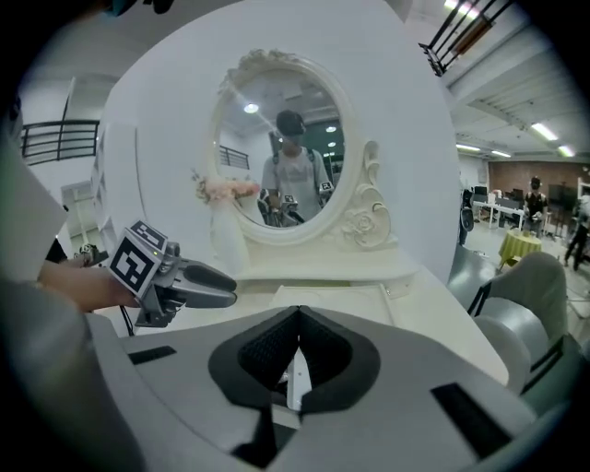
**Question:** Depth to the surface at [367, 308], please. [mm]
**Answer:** approximately 234 mm

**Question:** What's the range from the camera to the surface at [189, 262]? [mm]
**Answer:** approximately 215 mm

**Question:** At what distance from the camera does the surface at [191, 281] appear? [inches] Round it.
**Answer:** approximately 7 in

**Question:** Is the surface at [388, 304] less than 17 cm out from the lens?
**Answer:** no

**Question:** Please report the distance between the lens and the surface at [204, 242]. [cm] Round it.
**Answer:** approximately 61 cm

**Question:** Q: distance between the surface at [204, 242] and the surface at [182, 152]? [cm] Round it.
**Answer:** approximately 44 cm

